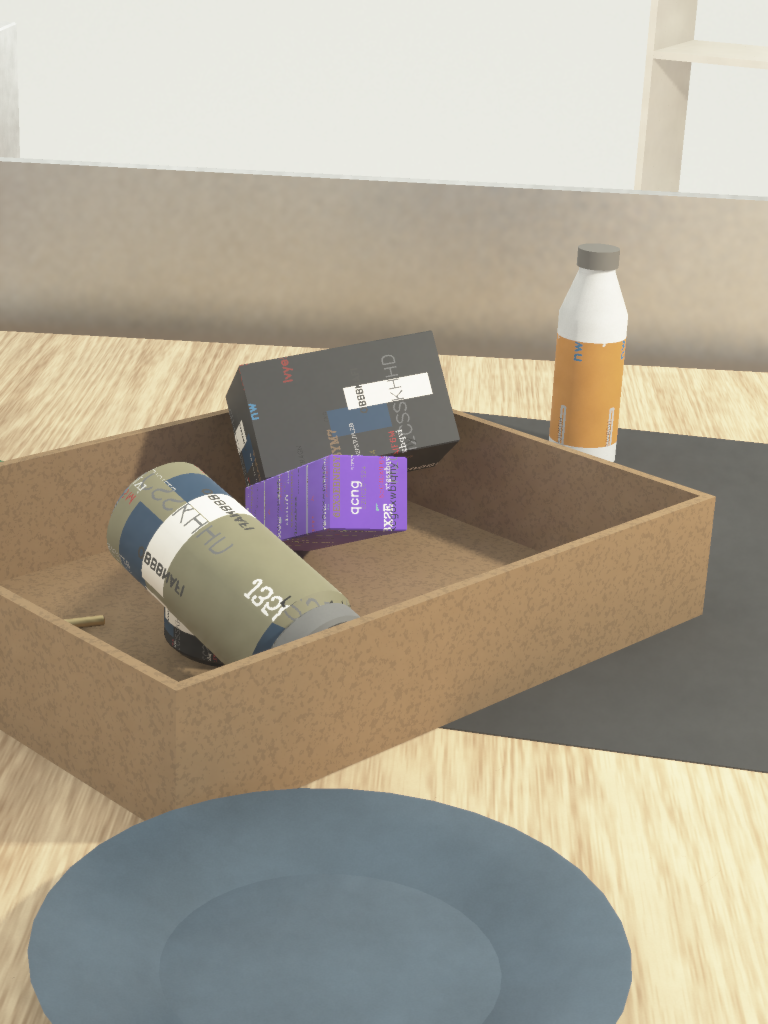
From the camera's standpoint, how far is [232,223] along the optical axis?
5.340 feet

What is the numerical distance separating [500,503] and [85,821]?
43.1cm

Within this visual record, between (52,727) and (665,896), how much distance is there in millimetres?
301

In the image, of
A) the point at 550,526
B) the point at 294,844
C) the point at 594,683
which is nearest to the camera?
the point at 294,844

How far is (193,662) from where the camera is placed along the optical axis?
3.271 feet

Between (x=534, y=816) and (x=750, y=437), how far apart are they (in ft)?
2.082

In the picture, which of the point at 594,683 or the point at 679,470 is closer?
the point at 594,683

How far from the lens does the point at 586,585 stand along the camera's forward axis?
1.002m

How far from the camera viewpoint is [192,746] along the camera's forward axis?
2.690ft

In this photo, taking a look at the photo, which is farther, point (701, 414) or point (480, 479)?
point (701, 414)

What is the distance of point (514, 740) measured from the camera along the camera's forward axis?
36.87 inches

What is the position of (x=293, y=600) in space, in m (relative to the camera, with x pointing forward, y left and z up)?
(0.894, 0.044, -0.043)

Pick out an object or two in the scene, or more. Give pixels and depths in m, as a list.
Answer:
- bottle (590, 356): 1.311 m

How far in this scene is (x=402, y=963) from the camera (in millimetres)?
742

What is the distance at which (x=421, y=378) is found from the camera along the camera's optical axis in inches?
44.53

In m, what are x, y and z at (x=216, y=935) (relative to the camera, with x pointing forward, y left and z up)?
(0.755, 0.069, -0.174)

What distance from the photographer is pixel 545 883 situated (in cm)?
78.4

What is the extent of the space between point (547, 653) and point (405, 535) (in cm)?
21.7
